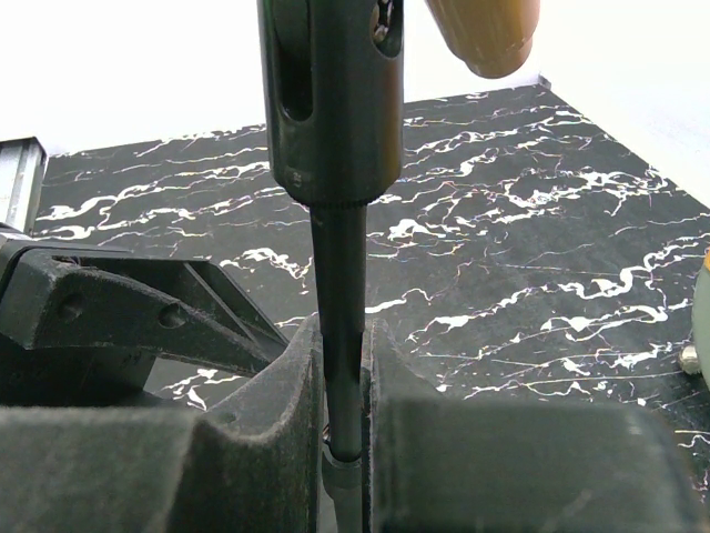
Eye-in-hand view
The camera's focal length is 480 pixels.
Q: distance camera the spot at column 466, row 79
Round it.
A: 72 cm.
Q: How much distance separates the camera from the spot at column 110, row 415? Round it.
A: 3 cm.
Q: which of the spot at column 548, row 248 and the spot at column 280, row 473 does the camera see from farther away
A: The spot at column 548, row 248.
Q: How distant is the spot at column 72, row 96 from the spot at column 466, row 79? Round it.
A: 53 cm.
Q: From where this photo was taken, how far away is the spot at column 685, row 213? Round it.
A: 52 cm.
